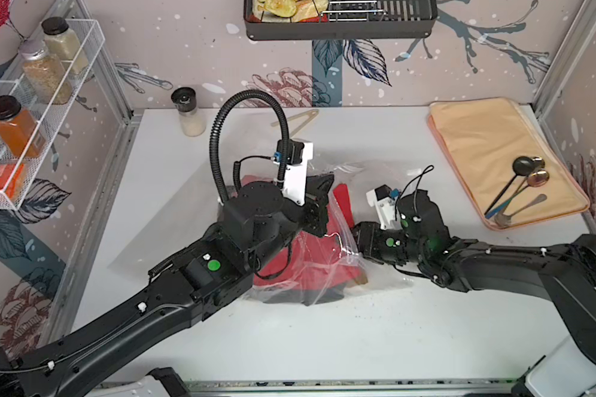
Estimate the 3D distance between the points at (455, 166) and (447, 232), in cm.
39.1
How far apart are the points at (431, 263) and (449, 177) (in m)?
0.421
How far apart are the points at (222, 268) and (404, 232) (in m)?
0.344
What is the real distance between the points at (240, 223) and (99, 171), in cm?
81.9
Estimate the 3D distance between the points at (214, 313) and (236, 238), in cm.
10.5
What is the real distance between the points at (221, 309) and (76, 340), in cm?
16.6
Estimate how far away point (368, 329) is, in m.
0.862
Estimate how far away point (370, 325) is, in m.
0.860
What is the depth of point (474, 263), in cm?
63.7
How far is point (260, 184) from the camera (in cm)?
55.1
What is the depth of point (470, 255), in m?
0.660
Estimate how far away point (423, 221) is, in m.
0.709
